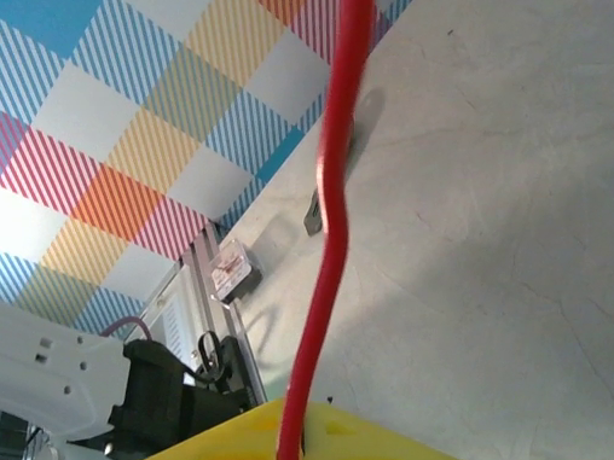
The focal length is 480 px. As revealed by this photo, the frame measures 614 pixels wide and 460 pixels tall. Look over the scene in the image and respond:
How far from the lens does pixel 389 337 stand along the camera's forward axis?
35.7 cm

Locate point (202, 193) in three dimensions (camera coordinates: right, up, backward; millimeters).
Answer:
(-143, 49, -647)

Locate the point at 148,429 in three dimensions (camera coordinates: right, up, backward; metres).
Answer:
(-0.114, -0.143, -0.331)

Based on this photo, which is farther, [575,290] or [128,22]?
[128,22]

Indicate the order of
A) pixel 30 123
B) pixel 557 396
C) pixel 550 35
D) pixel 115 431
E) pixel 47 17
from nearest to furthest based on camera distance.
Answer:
pixel 557 396
pixel 115 431
pixel 550 35
pixel 47 17
pixel 30 123

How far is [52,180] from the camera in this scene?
0.570 metres

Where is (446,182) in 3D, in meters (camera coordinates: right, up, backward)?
(0.111, 0.037, -0.382)

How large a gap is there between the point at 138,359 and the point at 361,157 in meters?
0.278

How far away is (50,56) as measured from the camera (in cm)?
50.0

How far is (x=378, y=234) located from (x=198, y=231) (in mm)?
343

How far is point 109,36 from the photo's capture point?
0.509m

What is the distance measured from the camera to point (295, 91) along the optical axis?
2.001 feet

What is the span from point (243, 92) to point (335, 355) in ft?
1.161

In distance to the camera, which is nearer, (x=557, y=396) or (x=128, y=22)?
(x=557, y=396)

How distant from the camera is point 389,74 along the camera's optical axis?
0.502 meters

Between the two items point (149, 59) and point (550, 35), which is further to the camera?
point (149, 59)

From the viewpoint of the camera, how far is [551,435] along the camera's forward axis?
0.822ft

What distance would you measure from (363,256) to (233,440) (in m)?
0.347

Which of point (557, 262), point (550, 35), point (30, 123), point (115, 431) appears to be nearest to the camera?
point (557, 262)

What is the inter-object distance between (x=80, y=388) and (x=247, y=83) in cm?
40.5

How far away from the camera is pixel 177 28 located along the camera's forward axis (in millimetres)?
526

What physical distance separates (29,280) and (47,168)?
174 millimetres

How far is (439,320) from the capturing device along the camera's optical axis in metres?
0.331
